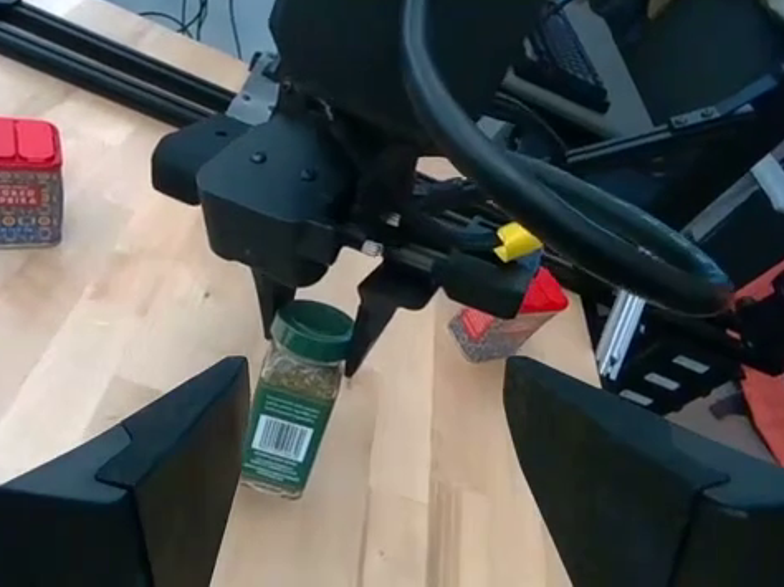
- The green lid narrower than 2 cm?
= no
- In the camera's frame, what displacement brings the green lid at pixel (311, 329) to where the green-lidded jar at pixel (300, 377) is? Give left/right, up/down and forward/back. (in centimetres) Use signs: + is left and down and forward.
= [0.6, 2.5, 0.5]
